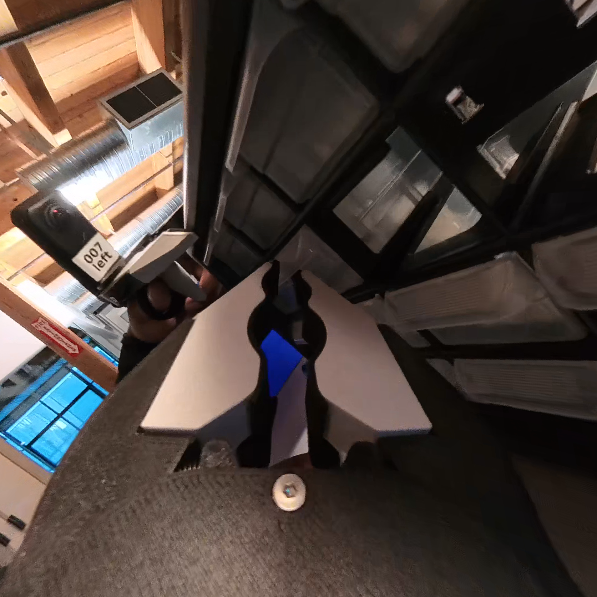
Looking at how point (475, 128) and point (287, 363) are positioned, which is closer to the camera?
point (475, 128)

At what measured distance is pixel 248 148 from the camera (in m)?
0.106

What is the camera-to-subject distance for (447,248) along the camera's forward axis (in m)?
0.100

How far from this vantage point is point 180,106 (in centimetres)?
254.8

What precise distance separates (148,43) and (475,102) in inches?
147.25

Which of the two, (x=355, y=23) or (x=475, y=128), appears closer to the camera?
(x=355, y=23)

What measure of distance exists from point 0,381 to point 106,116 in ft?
10.952

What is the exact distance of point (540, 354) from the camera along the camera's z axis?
10.2 cm

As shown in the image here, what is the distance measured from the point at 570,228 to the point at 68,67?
3.721 m

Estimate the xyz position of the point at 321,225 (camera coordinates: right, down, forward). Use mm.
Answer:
(10, -32, 125)

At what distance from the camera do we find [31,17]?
6.467 feet

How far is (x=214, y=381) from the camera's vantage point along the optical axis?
7.5cm

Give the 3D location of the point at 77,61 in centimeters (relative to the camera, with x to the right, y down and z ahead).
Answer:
(-195.2, -208.9, 244.3)

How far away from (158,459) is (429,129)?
0.097 meters

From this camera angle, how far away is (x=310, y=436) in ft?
0.922

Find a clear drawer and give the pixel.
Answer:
(319, 259)

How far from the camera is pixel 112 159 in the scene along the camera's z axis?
7.876 feet

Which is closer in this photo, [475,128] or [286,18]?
[286,18]
